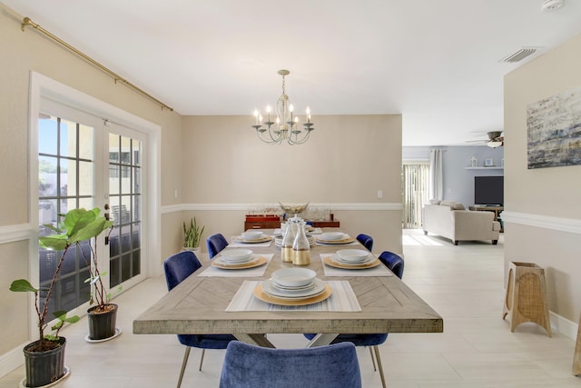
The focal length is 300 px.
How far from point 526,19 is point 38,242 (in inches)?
148

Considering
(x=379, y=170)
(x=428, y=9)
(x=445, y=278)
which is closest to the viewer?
(x=428, y=9)

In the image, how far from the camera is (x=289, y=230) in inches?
71.1

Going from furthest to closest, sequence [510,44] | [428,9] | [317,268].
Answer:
[510,44], [428,9], [317,268]

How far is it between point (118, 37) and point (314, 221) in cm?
315

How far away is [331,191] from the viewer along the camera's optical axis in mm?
4734

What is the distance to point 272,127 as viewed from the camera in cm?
475

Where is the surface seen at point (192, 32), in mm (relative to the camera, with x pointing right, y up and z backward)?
(-733, 1202, -2230)

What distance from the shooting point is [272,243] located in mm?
2355

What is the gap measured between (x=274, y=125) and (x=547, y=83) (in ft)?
10.8

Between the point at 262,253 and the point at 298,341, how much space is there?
854mm

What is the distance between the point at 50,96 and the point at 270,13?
72.9 inches

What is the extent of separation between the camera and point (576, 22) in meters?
2.10

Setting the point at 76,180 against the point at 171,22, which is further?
the point at 76,180

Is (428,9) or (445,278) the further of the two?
(445,278)

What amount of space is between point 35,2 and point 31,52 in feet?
1.22

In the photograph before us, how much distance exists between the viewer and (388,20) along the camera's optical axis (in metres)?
2.08

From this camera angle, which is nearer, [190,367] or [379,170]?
[190,367]

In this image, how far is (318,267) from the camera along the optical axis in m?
1.64

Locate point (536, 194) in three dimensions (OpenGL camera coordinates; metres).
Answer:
(2.23, 0.00, -2.72)

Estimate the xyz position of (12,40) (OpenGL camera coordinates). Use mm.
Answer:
(-1810, 998, -1950)

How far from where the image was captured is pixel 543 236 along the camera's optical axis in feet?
8.64

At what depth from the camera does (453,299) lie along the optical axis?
127 inches
